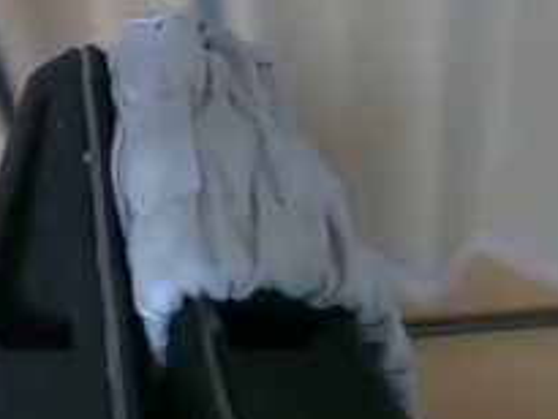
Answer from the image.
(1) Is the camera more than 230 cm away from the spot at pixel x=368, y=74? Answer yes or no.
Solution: no
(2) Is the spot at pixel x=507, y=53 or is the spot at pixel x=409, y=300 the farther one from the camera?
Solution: the spot at pixel x=409, y=300
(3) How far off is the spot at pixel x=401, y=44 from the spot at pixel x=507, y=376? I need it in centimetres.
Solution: It comes to 48.2 cm.
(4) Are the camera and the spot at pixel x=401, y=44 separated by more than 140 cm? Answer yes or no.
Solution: no
